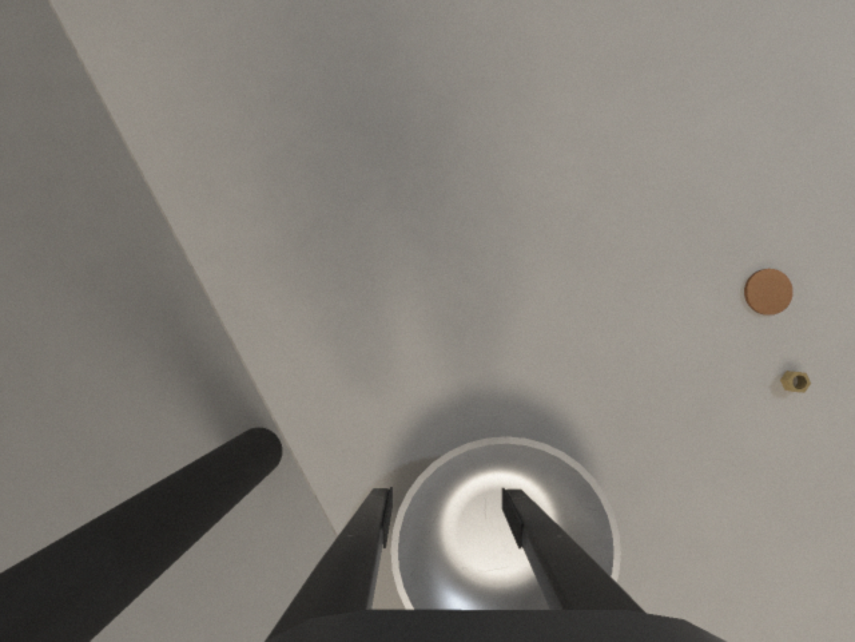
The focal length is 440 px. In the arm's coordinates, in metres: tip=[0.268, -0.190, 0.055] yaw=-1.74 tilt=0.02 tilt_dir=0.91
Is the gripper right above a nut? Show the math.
Nut: pixel (800, 384)
Going straight down, the gripper lands at: (444, 468)
Offset right in the picture ≈ 0.172 m
Offset up in the picture ≈ 0.038 m
Picture right, in the arm's axes = (cos(yaw), sin(yaw)) = (cos(-1.74), sin(-1.74)) = (-0.168, -0.986)
Picture up, in the arm's axes = (-sin(yaw), cos(yaw)) = (0.986, -0.168)
Move = offset right × picture right + offset up × picture up = 0.172 × (-0.168, -0.986) + 0.038 × (0.986, -0.168) = (0.009, -0.176) m
Goal = tip + move = (0.268, -0.190) + (0.009, -0.176) = (0.277, -0.366) m
Length of the move = √(0.009² + (-0.176)²) = 0.176 m
Lined up (within 0.02 m)? 0.176 ≥ 0.02, so no
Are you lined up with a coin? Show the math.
Coin: pixel (768, 292)
Going straight down, the gripper lands at: (444, 468)
Offset right in the picture ≈ 0.157 m
Offset up in the picture ≈ 0.082 m
Picture right, in the arm's axes = (cos(yaw), sin(yaw)) = (cos(-1.74), sin(-1.74)) = (-0.168, -0.986)
Picture up, in the arm's axes = (-sin(yaw), cos(yaw)) = (0.986, -0.168)
Move = offset right × picture right + offset up × picture up = 0.157 × (-0.168, -0.986) + 0.082 × (0.986, -0.168) = (0.054, -0.169) m
Goal = tip + move = (0.268, -0.190) + (0.054, -0.169) = (0.322, -0.359) m
Length of the move = √(0.054² + (-0.169)²) = 0.177 m
Lined up (within 0.02 m)? 0.177 ≥ 0.02, so no
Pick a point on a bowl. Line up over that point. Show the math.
Bowl: pixel (473, 534)
Going straight down, the gripper lands at: (444, 468)
Offset right in the picture ≈ 0.015 m
Offset up in the picture ≈ -0.036 m
Picture right, in the arm's axes = (cos(yaw), sin(yaw)) = (cos(-1.74), sin(-1.74)) = (-0.168, -0.986)
Picture up, in the arm's axes = (-sin(yaw), cos(yaw)) = (0.986, -0.168)
Move = offset right × picture right + offset up × picture up = 0.015 × (-0.168, -0.986) + (-0.036) × (0.986, -0.168) = (-0.038, -0.009) m
Goal = tip + move = (0.268, -0.190) + (-0.038, -0.009) = (0.230, -0.199) m
Length of the move = √((-0.038)² + (-0.009)²) = 0.039 m
Lined up before the move (within 0.02 m)? 0.039 ≥ 0.02, so no
